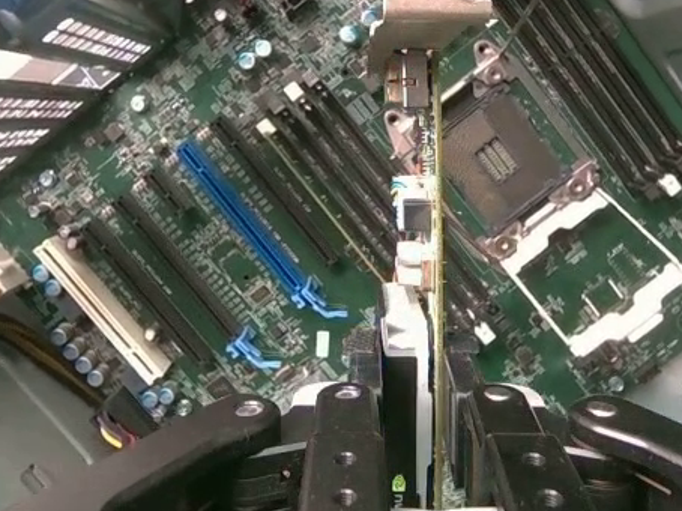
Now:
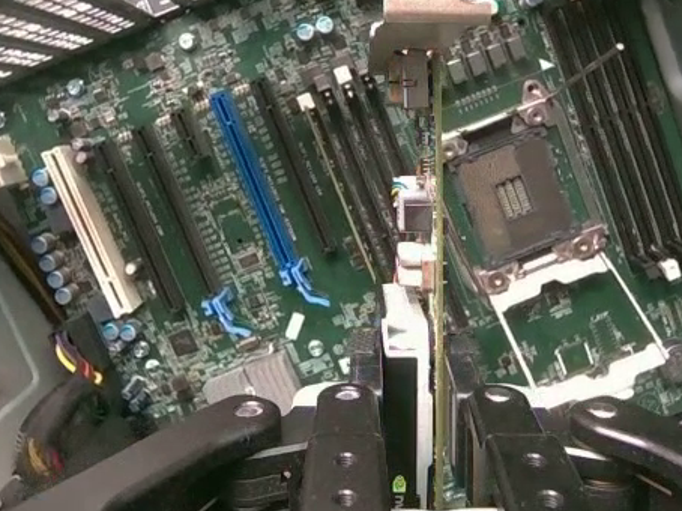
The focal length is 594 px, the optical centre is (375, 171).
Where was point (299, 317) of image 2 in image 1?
[324, 335]
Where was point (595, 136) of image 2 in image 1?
[558, 76]
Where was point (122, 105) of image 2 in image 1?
[96, 183]
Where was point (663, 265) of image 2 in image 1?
[661, 183]
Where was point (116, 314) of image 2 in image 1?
[149, 381]
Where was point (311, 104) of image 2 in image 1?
[272, 128]
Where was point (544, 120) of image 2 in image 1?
[504, 77]
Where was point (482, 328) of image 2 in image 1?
[504, 294]
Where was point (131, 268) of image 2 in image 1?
[150, 333]
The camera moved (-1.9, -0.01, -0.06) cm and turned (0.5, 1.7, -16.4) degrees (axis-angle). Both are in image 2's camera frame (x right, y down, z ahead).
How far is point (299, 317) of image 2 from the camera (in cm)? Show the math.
Same point in image 1: (324, 335)
Lens distortion: small
Corrected for the turn = (324, 335) rotated by (-0.5, -1.7, 16.4) degrees = (261, 317)
Parallax in x = 261 - 299 = -38 px
Pixels from centre = 261 - 375 = -114 px
Depth = (focal length · move right - pixels from centre · move ahead) / parallax = (594 · (-1.9) - (-114) · (-0.06)) / (-38) = (-1128.6 - 6.84) / (-38) = -1135.44 / (-38) = 29.9 cm
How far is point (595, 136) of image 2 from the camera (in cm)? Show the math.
Same point in image 1: (558, 76)
Lens distortion: small
Corrected for the turn = (558, 76) rotated by (-0.5, -1.7, 16.4) degrees = (557, 135)
Parallax in x = 557 - 595 = -38 px
Pixels from centre = 557 - 375 = 182 px
Depth = (focal length · move right - pixels from centre · move ahead) / parallax = (594 · (-1.9) - 182 · (-0.06)) / (-38) = (-1128.6 - (-10.92)) / (-38) = -1117.68 / (-38) = 29.4 cm
